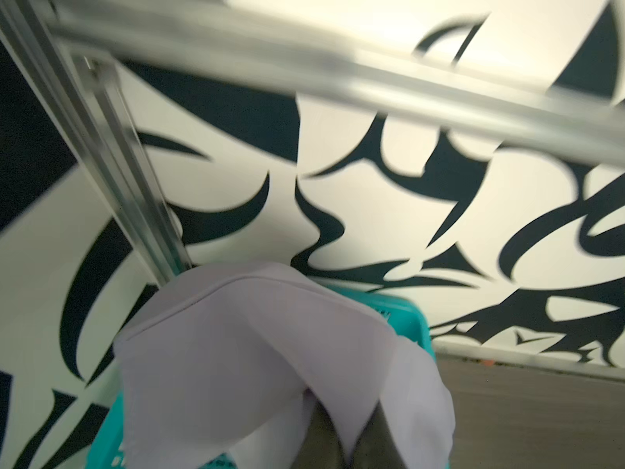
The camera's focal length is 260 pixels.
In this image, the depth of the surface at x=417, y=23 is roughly one hundred fifty-five millimetres.
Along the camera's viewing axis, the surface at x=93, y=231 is two hundred seventy-two millimetres out.
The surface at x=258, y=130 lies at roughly two hundred thirty-two millimetres from the camera.
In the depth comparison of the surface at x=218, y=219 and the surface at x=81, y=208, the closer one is the surface at x=81, y=208.
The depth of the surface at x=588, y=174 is two hundred eleven millimetres.
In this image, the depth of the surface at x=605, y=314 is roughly three hundred seventy-one millimetres.
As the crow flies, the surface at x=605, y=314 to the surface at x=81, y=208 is six hundred ninety-five millimetres.
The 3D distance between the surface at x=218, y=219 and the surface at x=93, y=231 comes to one hundred eight millimetres.
